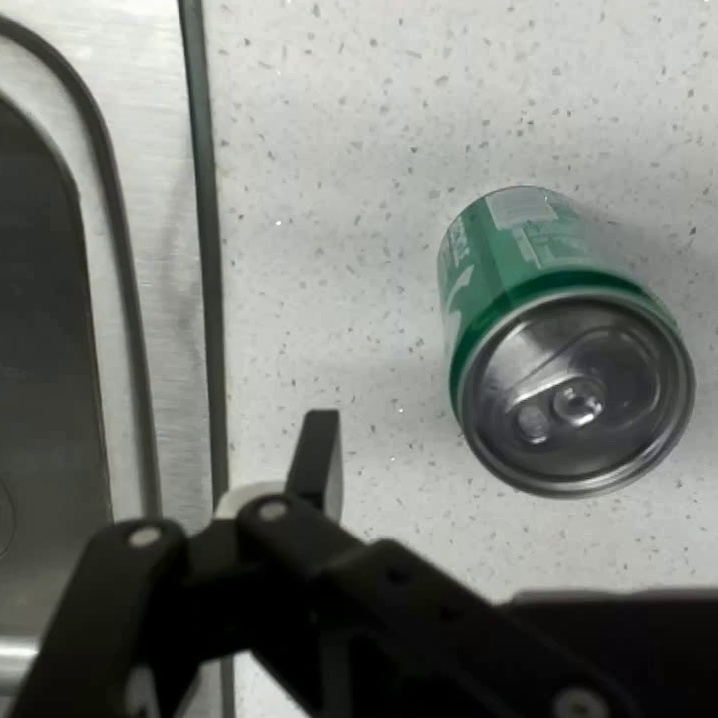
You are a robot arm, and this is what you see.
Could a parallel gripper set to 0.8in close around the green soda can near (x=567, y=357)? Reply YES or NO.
NO

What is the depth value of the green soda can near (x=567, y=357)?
170mm

